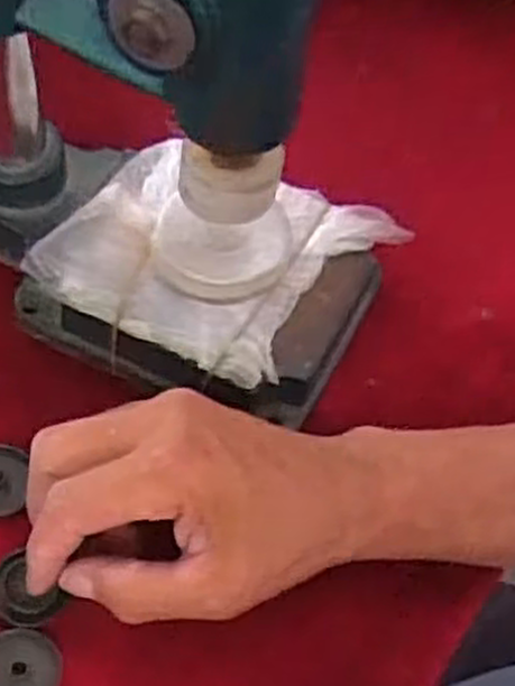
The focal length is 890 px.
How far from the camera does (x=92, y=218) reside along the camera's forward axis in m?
0.398

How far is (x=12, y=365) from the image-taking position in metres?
0.401

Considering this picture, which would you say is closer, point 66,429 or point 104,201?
point 66,429

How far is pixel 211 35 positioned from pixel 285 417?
170mm

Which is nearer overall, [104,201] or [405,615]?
[405,615]

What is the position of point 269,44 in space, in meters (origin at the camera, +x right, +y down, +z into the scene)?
(0.002, -0.091, 0.302)

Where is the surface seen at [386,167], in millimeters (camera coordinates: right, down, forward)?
(65, -89, 509)

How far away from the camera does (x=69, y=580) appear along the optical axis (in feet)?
1.061

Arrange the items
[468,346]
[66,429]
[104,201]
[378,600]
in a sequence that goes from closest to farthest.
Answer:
[66,429] < [378,600] < [104,201] < [468,346]

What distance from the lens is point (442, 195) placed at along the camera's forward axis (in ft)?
1.678

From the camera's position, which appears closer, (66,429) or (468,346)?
(66,429)

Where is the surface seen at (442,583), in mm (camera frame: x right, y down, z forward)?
(75, 99, 368)

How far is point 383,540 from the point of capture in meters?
0.342

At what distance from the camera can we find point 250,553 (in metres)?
0.316

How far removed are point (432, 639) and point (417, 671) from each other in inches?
0.58

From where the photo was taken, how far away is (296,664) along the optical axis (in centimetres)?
34.3

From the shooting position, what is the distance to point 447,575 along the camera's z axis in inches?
14.51

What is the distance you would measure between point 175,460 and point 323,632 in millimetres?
105

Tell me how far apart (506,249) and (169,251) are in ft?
0.642

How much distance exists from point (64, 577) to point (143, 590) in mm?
33

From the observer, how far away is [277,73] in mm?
315

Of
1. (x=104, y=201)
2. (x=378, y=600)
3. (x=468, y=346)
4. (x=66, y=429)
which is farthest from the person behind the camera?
(x=468, y=346)

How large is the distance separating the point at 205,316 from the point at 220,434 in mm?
83
